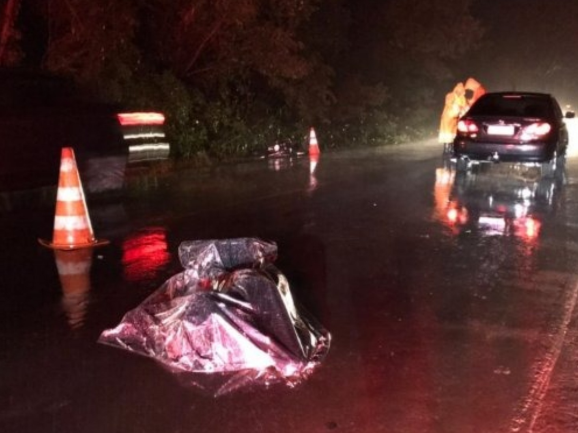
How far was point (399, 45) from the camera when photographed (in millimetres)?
26052

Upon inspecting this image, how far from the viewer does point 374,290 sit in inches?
227

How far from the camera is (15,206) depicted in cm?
950

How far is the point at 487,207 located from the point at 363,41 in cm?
1756

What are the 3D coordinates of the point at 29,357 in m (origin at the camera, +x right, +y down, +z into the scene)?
(-1.63, 0.89, 4.44)

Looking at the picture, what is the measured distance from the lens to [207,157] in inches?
615

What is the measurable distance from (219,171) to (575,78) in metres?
45.5

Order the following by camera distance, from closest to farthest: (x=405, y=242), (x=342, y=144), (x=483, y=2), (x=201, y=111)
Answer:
(x=405, y=242) → (x=201, y=111) → (x=342, y=144) → (x=483, y=2)

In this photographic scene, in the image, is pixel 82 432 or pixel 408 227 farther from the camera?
pixel 408 227

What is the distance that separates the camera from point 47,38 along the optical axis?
518 inches

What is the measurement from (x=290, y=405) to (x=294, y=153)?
15.2m

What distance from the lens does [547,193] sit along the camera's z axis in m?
11.0

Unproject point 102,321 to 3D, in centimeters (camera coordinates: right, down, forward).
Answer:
(-133, 75, 502)

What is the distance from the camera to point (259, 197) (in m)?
10.6

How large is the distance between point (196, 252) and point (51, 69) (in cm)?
855

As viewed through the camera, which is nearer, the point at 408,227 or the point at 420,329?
the point at 420,329

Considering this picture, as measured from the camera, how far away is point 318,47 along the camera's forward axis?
2158 cm

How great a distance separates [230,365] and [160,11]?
1265 centimetres

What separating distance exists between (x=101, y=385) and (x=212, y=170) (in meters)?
10.5

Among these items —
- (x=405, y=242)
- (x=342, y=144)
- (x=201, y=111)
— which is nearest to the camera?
(x=405, y=242)

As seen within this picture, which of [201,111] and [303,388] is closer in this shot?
[303,388]

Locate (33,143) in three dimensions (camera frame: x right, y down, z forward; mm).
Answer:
(-3174, -912, 8751)

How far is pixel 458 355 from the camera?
442cm
